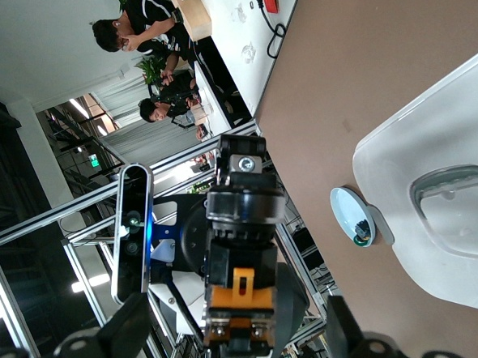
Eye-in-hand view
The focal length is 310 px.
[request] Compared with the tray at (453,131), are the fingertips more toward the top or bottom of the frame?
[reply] The fingertips are nearer the bottom of the frame than the tray at (453,131).
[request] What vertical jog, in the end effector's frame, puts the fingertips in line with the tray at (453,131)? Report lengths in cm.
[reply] Move 9.7 centimetres up.
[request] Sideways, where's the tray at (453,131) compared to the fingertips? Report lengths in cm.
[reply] 17.8 centimetres to the right.
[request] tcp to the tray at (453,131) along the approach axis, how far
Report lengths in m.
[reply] Around 0.116 metres to go.
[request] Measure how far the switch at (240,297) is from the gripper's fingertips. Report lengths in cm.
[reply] I'd put it at 4.0 centimetres.
